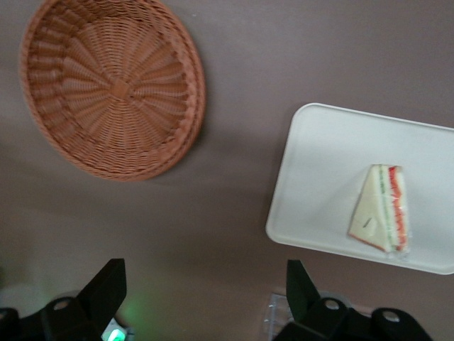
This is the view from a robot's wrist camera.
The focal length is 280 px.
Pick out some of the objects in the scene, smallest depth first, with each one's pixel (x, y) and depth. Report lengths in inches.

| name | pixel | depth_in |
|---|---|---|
| wrapped sandwich | [379, 219] | 17.7 |
| brown wicker basket | [116, 87] | 17.9 |
| white rectangular tray | [329, 153] | 18.4 |

